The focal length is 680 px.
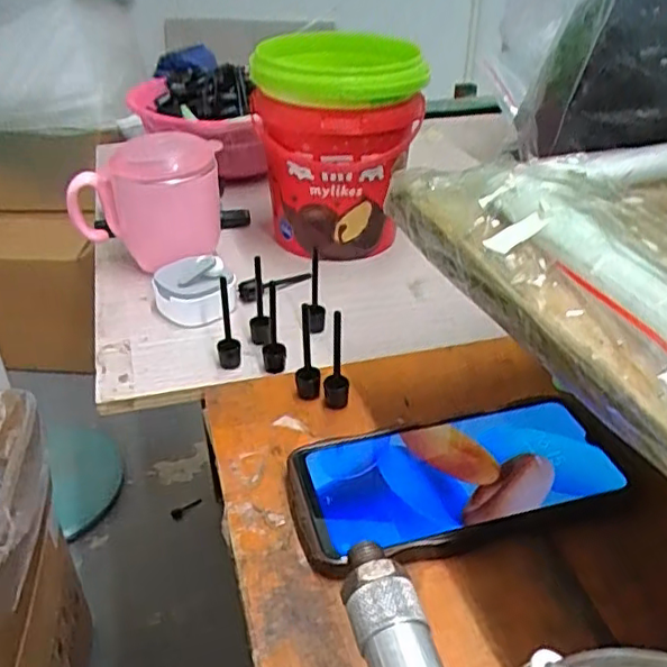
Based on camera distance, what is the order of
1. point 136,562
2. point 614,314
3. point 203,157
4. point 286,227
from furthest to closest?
point 136,562, point 286,227, point 203,157, point 614,314

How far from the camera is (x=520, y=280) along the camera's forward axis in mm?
262

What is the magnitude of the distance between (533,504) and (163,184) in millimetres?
330

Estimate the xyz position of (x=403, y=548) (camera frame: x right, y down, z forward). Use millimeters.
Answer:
(32, 97, 309)

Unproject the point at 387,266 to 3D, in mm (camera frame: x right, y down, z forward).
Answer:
(44, -55, 556)

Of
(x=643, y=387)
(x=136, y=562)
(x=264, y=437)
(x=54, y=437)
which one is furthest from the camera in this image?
(x=54, y=437)

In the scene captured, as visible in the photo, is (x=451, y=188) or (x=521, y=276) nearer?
(x=521, y=276)

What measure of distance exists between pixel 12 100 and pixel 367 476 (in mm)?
1407

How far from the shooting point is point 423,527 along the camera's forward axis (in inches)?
12.44

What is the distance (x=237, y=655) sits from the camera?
1011mm

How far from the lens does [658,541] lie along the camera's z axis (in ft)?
1.02

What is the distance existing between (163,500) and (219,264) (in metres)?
0.89

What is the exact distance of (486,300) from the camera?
0.899ft

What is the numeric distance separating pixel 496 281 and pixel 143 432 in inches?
51.24

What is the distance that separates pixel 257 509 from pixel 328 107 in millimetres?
291

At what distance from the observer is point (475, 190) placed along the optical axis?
0.32m

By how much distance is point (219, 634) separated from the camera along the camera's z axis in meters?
1.04

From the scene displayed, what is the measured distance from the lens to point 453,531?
0.32m

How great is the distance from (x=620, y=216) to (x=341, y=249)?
0.992 ft

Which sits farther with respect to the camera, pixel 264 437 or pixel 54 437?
pixel 54 437

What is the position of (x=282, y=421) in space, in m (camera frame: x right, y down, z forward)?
(-0.030, 0.051, 0.394)

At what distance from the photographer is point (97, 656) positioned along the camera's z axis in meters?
1.04

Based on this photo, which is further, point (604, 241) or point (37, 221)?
point (37, 221)
